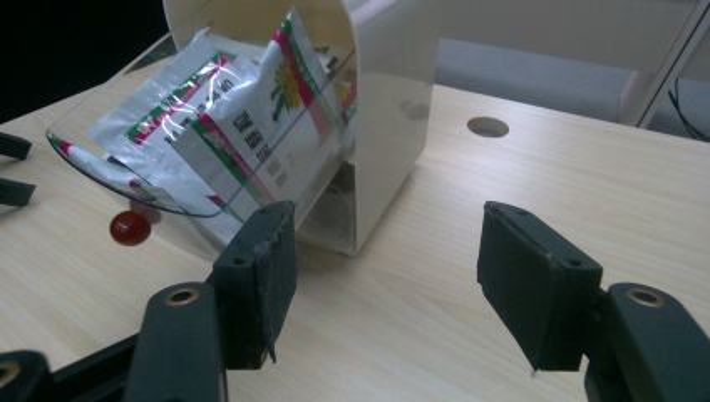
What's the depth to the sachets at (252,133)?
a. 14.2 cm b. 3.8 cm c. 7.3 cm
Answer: a
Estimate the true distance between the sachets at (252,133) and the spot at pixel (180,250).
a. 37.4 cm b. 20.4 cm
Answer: b
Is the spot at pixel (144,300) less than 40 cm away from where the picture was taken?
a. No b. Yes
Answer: b
